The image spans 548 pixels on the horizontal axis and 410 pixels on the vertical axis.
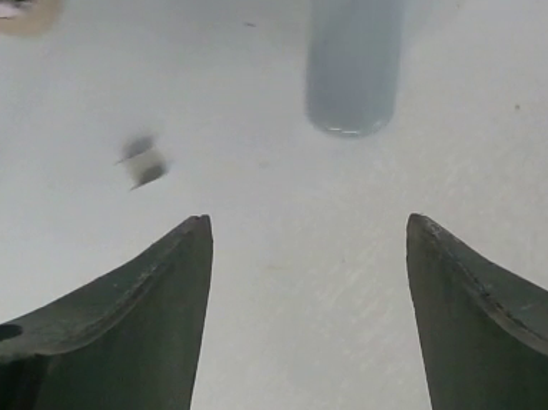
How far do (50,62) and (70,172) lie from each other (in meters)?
0.05

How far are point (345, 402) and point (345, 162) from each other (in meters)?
0.11

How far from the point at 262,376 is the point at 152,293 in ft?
0.59

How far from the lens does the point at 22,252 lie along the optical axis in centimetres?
26.2

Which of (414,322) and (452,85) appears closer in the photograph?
(452,85)

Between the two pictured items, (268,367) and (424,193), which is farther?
(268,367)

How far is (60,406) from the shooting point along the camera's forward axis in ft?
0.21

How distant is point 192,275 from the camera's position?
130mm

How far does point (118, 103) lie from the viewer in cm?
23.3

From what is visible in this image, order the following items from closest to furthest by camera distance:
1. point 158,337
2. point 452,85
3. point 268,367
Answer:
1. point 158,337
2. point 452,85
3. point 268,367

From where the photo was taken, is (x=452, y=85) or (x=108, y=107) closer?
(x=452, y=85)

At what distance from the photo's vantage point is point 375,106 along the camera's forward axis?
17.2cm

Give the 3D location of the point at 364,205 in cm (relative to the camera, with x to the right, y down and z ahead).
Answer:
(3.8, 0.0, 23.2)

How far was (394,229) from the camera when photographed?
0.23 metres

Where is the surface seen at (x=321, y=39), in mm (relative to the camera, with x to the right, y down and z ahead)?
(15, -52, 171)

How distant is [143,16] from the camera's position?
0.723ft

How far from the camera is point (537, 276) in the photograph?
231mm

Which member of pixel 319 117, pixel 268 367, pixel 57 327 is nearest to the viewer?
pixel 57 327

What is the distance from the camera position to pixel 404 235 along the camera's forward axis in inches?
9.20

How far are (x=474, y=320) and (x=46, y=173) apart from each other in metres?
0.21

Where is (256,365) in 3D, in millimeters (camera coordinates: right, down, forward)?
(-7, 73, 263)

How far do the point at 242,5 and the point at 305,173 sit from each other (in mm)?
72

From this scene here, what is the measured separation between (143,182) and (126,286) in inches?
5.93
